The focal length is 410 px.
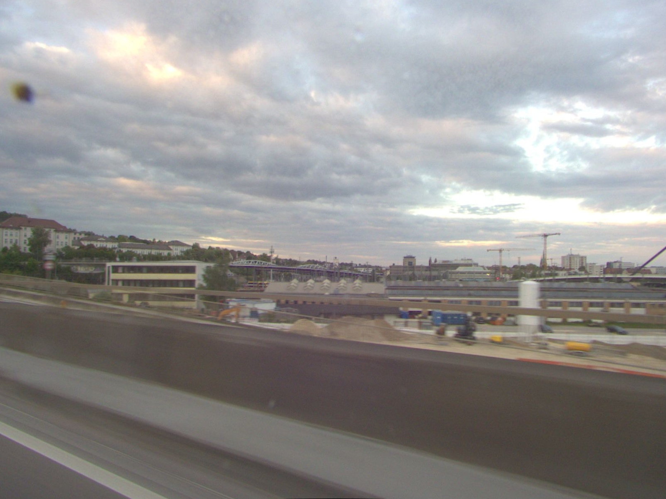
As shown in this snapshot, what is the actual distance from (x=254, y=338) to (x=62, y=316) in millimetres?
14608

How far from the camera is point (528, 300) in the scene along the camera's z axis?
59744 millimetres

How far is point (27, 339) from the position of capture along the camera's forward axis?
5926 millimetres

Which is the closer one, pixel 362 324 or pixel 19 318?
pixel 19 318

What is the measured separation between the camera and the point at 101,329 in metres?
5.02

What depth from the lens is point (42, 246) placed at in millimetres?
29058

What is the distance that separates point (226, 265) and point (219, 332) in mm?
60792

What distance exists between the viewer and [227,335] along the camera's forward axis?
20.7 metres

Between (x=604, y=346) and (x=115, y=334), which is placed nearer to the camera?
(x=115, y=334)

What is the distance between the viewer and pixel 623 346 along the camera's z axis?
197ft

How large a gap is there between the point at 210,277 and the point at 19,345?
7548 centimetres

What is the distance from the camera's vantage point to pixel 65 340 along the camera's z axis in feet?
17.6

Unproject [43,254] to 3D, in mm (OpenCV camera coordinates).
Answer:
(-20682, 336, 29118)

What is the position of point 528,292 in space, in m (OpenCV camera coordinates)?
(28.62, 6.08, 59.83)

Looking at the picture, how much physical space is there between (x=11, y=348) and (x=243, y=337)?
14376 millimetres

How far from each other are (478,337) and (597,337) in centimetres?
2210

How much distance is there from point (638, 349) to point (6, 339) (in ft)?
241

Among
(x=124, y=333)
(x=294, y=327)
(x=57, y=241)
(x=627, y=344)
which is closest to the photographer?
(x=124, y=333)

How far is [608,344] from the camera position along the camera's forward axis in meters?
61.4

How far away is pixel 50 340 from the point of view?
558 cm

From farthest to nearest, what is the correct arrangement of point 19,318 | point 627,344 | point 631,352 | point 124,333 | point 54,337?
point 627,344 > point 631,352 > point 19,318 > point 54,337 > point 124,333

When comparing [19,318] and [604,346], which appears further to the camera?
[604,346]

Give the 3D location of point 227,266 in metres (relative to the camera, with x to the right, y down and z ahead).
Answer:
(-20.76, 3.16, 79.90)
